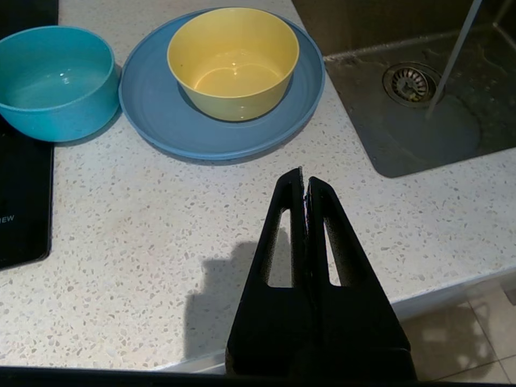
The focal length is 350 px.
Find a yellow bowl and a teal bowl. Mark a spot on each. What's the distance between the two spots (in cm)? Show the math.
Yellow bowl: pixel (234, 61), depth ≈ 36.4 cm
Teal bowl: pixel (47, 83), depth ≈ 35.3 cm
Difference in the image plane ≈ 19.2 cm
Depth difference = 36.4 - 35.3 = 1.1 cm
Straight-line distance = √(difference in the image plane² + depth difference²) = √(19.2² + 1.1²) = 19.2 cm
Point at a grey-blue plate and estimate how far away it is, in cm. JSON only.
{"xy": [159, 115], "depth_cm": 33.0}
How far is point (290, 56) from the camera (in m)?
0.329
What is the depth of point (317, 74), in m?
0.339
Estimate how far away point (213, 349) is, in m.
0.245
